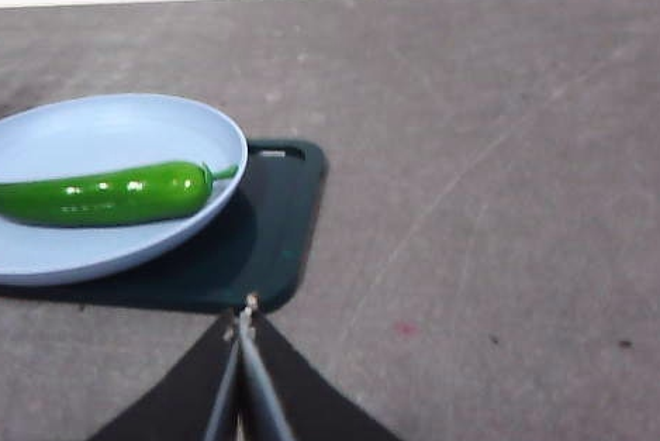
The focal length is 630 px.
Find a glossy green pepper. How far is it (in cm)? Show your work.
Pixel: (96, 193)
Opposite edges: (98, 174), (103, 226)
Size in the image = √((103 - 98)² + (226 - 174)²) = 52 px
Real size ≈ 2.9 cm
Depth = focal length × real size / size in the image = 630 × 2.9 / 52 = 35.1 cm
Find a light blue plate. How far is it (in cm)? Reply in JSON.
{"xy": [11, 143], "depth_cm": 43.4}
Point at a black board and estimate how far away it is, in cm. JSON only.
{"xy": [272, 214], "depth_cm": 36.7}
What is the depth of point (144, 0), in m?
0.754
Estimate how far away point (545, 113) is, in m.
0.434
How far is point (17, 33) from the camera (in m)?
0.707
